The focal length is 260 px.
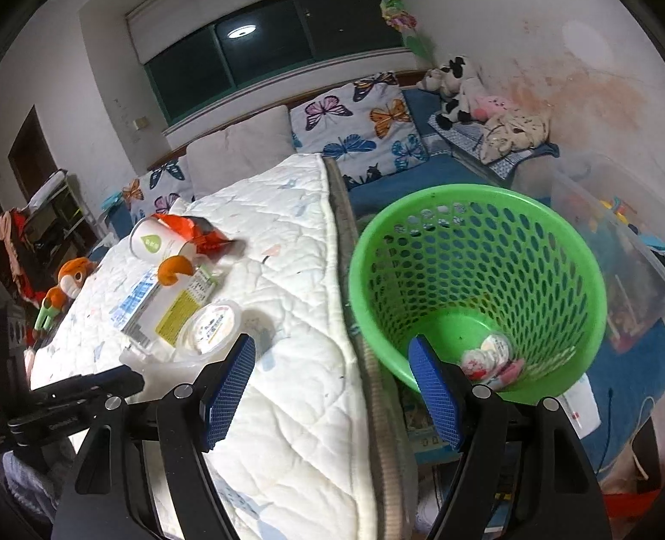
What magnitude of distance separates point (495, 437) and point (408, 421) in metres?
0.352

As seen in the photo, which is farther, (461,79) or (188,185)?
(188,185)

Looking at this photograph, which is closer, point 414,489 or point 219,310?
point 414,489

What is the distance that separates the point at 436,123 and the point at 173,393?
1.364 meters

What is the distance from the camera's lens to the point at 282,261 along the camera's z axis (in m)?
0.299

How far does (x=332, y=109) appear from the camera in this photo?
100.9cm

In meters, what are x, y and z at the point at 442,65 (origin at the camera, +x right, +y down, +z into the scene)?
(0.599, -1.108, 1.014)

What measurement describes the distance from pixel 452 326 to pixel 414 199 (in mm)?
248

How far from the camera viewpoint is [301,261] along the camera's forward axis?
285mm

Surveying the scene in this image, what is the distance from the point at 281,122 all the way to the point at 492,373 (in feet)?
3.920

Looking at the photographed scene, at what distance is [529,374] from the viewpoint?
0.810ft

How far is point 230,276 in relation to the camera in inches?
12.13

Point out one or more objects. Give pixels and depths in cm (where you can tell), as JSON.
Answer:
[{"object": "green basket", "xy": [479, 268], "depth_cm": 35.5}, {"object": "clear storage bin", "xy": [620, 251]}]

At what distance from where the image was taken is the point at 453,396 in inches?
2.79

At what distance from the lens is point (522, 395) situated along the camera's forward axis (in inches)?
5.09

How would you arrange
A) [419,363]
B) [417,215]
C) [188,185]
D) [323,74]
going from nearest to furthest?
[419,363]
[417,215]
[188,185]
[323,74]

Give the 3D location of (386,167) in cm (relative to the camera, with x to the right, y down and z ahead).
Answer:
(24.2, -45.7, 109.8)

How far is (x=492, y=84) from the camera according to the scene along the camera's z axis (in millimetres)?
781
